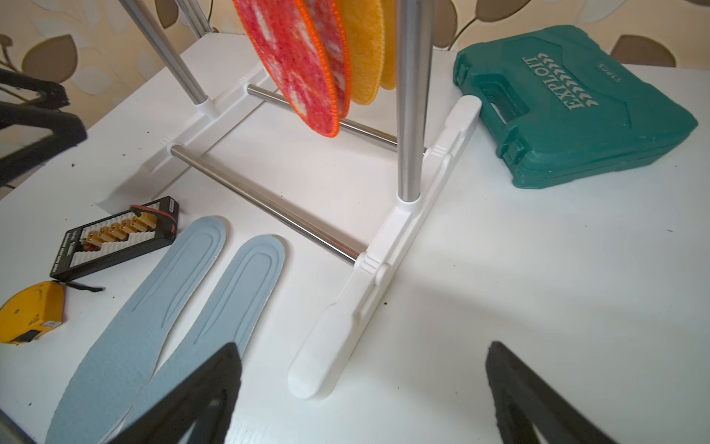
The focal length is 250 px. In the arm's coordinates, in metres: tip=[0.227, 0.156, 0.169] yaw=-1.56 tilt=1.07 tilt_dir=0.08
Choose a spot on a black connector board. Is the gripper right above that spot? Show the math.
Black connector board: pixel (115, 239)
Spot straight below the gripper: (383, 382)
Gap right in the image ≈ -0.351 m
Gap up in the image ≈ 0.150 m
Image right, in the arm's axes = (cos(yaw), sin(yaw)) = (cos(-1.56), sin(-1.56)) = (0.011, -1.000)
Image up, in the arm's axes = (-sin(yaw), cos(yaw)) = (1.000, 0.011)
Move = gap right × image right + gap up × image up = -0.351 × (0.011, -1.000) + 0.150 × (1.000, 0.011) = (0.146, 0.353) m
Goal = tip + move = (0.227, 0.156) + (0.146, 0.353) = (0.373, 0.509) m
Length of the move = √(0.146² + 0.353²) = 0.382 m
Lined up (within 0.02 m)? 0.382 ≥ 0.02, so no
